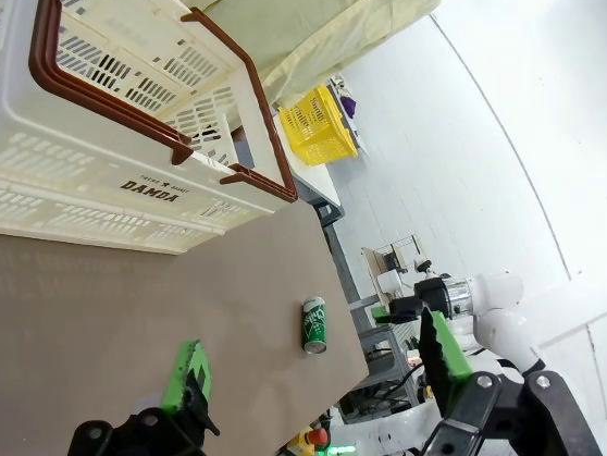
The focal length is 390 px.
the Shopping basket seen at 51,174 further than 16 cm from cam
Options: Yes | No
Yes
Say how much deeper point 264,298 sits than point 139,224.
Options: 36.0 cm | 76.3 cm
36.0 cm
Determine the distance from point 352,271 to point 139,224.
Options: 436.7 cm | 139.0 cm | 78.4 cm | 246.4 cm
436.7 cm
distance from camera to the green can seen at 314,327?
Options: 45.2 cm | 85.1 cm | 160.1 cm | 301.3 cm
85.1 cm
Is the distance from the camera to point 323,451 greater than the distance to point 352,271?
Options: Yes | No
No
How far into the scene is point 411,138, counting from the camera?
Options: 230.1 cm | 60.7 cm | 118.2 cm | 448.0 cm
448.0 cm
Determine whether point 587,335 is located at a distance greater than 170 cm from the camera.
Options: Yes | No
Yes
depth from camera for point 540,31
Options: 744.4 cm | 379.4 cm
379.4 cm
